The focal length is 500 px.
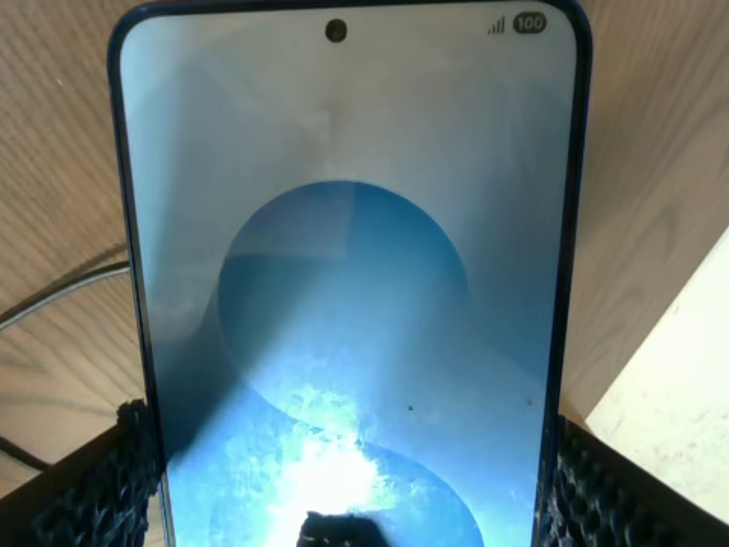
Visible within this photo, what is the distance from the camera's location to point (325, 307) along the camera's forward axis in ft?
0.262

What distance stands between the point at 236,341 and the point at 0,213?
152 millimetres

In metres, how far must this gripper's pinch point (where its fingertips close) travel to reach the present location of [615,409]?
0.898

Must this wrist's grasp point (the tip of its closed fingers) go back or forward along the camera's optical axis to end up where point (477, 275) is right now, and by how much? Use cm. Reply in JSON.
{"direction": "back", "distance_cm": 1.7}

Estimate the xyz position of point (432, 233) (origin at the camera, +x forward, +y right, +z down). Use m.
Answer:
(0.076, 0.010, -0.006)

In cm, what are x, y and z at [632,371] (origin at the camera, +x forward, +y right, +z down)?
(75.3, 40.4, 14.8)

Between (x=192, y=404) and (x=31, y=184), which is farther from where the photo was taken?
(x=31, y=184)

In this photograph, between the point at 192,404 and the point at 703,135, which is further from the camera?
the point at 703,135

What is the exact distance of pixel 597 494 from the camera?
77 millimetres

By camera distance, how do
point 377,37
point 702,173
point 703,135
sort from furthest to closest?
point 702,173 > point 703,135 > point 377,37

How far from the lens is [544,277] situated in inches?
3.08

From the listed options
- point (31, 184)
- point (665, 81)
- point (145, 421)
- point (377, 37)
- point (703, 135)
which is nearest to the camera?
point (377, 37)

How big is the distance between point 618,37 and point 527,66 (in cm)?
20.6

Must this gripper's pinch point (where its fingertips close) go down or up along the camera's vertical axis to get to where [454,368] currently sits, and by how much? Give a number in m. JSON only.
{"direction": "up", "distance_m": 0.018}

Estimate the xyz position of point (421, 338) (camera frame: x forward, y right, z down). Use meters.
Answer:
(0.081, 0.009, 0.011)

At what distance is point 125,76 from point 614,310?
1.826 ft

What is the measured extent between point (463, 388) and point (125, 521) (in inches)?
2.53

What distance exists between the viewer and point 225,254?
0.255 ft

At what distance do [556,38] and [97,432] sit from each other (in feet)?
1.143

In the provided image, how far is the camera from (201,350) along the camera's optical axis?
8.3 centimetres

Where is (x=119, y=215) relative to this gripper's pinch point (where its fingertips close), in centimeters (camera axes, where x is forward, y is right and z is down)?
(10.3, -9.7, -5.8)

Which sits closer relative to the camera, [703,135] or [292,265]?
[292,265]

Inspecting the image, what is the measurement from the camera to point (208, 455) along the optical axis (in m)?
0.089

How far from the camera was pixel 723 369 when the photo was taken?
0.569 meters

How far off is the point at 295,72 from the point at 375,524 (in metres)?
0.081

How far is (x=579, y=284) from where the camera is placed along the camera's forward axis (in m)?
0.442

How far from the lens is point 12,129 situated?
15.7 centimetres
